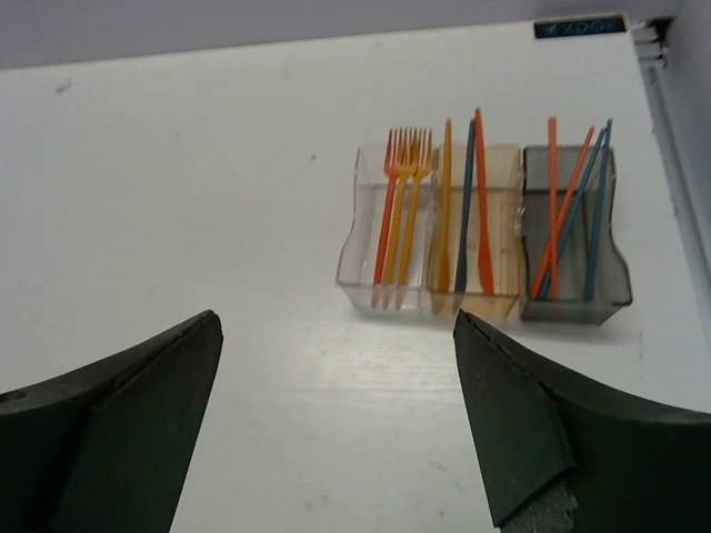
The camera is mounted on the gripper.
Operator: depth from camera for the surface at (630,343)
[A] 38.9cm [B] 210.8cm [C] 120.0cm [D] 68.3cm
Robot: [A]
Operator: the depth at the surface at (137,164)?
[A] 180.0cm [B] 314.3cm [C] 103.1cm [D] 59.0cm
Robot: [D]
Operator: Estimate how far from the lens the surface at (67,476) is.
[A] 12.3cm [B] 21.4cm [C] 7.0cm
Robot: [C]
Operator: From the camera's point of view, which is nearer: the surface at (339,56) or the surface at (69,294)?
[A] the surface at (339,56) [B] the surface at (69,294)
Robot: [B]
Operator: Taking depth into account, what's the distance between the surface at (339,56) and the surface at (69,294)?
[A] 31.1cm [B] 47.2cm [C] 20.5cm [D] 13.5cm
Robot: [B]
